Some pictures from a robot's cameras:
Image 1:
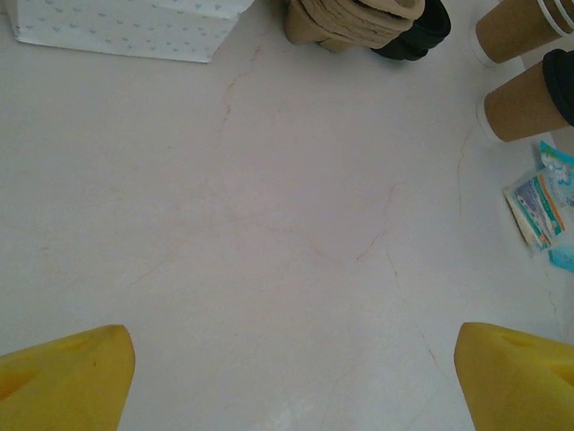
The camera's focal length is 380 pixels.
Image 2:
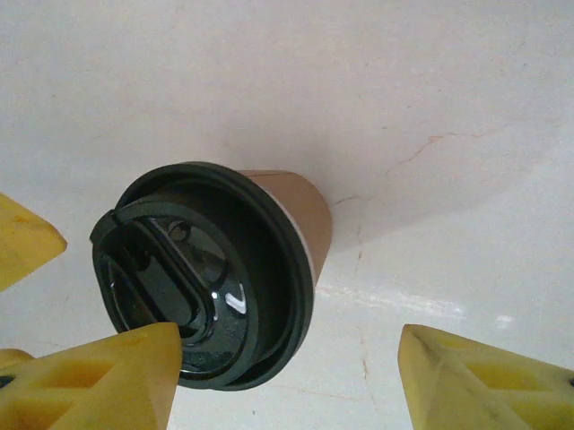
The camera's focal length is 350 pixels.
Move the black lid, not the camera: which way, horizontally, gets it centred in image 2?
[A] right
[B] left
A
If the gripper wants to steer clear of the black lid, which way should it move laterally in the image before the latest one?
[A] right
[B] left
B
